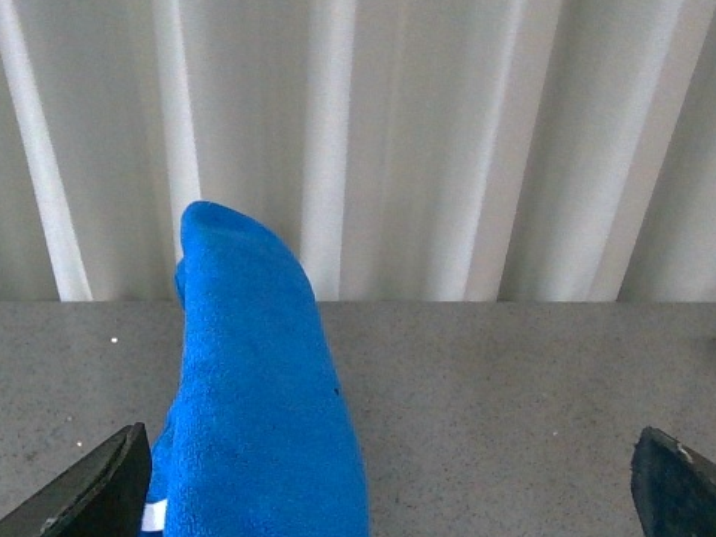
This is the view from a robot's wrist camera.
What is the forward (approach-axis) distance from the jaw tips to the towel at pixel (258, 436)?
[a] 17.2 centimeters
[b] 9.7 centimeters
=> [a]
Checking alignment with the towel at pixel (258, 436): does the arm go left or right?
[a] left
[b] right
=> [a]
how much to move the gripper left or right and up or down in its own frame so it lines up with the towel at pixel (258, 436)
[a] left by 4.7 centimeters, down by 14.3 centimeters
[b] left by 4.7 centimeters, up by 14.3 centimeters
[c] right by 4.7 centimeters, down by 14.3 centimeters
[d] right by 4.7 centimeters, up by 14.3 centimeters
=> [a]
